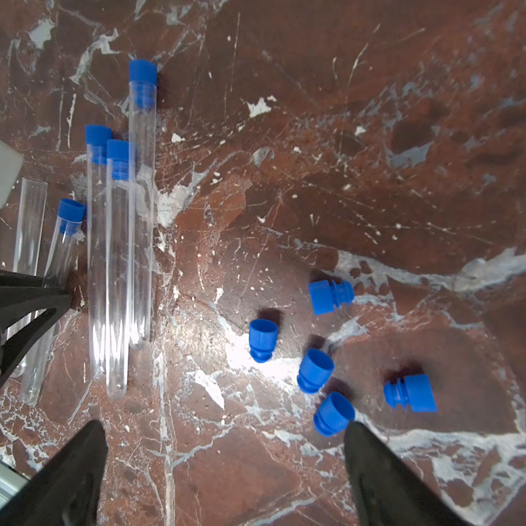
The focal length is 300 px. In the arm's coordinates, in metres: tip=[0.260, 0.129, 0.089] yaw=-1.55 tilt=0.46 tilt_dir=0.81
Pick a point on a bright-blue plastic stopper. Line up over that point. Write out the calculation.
Bright-blue plastic stopper: at (412, 391)
Where the gripper would land: (267, 346)
Gap right in the image ≈ 0.070 m
Gap up in the image ≈ -0.010 m
Image right, in the arm's axes = (cos(yaw), sin(yaw)) = (cos(-1.55), sin(-1.55)) = (0.021, -1.000)
Image up, in the arm's axes = (-sin(yaw), cos(yaw)) = (1.000, 0.021)
Move = gap right × image right + gap up × image up = 0.070 × (0.021, -1.000) + (-0.010) × (1.000, 0.021) = (-0.009, -0.070) m
Goal = tip + move = (0.260, 0.129) + (-0.009, -0.070) = (0.251, 0.059) m
Distance to move = √((-0.009)² + (-0.070)²) = 0.071 m
Lined up to begin with (within 0.02 m)? 0.071 ≥ 0.02, so no
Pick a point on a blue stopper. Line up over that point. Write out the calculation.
Blue stopper: at (263, 327)
Where the gripper would land: (267, 346)
Gap right in the image ≈ -0.003 m
Gap up in the image ≈ 0.008 m
Image right, in the arm's axes = (cos(yaw), sin(yaw)) = (cos(-1.55), sin(-1.55)) = (0.021, -1.000)
Image up, in the arm's axes = (-sin(yaw), cos(yaw)) = (1.000, 0.021)
Move = gap right × image right + gap up × image up = -0.003 × (0.021, -1.000) + 0.008 × (1.000, 0.021) = (0.008, 0.003) m
Goal = tip + move = (0.260, 0.129) + (0.008, 0.003) = (0.268, 0.132) m
Distance to move = √(0.008² + 0.003²) = 0.009 m
Lined up to begin with (within 0.02 m)? 0.009 < 0.02, so yes
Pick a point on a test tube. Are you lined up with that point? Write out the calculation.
Test tube: at (99, 134)
Where the gripper would land: (267, 346)
Gap right in the image ≈ -0.104 m
Gap up in the image ≈ 0.109 m
Image right, in the arm's axes = (cos(yaw), sin(yaw)) = (cos(-1.55), sin(-1.55)) = (0.021, -1.000)
Image up, in the arm's axes = (-sin(yaw), cos(yaw)) = (1.000, 0.021)
Move = gap right × image right + gap up × image up = -0.104 × (0.021, -1.000) + 0.109 × (1.000, 0.021) = (0.107, 0.106) m
Goal = tip + move = (0.260, 0.129) + (0.107, 0.106) = (0.367, 0.235) m
Distance to move = √(0.107² + 0.106²) = 0.151 m
Lined up (within 0.02 m)? 0.151 ≥ 0.02, so no
